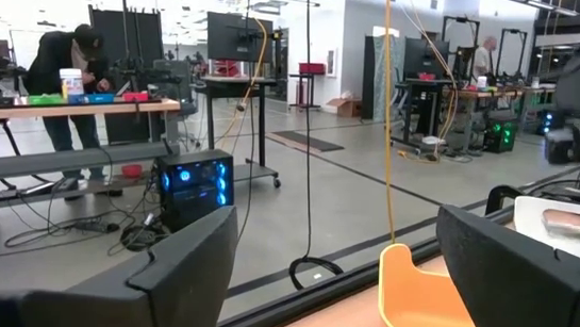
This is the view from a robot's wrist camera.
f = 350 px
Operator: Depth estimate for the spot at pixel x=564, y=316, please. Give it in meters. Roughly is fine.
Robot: Approximately 0.06 m.
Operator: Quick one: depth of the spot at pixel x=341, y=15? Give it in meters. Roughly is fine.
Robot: Approximately 4.83 m.
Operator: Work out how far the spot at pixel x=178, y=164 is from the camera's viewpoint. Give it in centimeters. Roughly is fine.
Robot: Approximately 210 cm.
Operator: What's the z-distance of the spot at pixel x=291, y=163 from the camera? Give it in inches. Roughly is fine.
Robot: Approximately 132 in.
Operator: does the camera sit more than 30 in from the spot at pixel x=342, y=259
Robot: Yes.
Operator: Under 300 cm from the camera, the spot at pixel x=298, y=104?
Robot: No.
